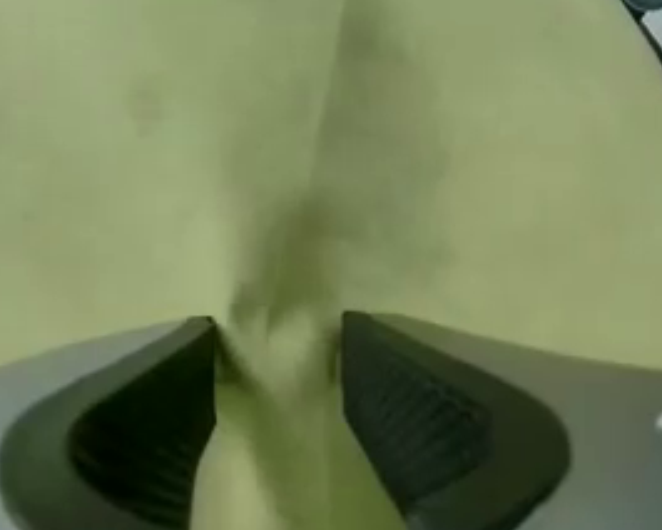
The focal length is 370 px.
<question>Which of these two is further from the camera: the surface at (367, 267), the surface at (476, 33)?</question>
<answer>The surface at (476, 33), by depth.</answer>
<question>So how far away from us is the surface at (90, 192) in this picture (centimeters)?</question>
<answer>It's roughly 10.0 centimeters from the lens.</answer>
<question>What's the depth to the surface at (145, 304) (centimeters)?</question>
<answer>10.2 centimeters.</answer>
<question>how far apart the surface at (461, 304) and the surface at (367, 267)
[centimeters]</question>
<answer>About 3.3 centimeters apart.</answer>
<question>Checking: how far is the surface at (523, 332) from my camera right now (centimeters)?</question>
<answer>The surface at (523, 332) sits about 12.6 centimeters away.</answer>
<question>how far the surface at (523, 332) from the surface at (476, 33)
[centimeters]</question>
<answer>Approximately 12.8 centimeters.</answer>
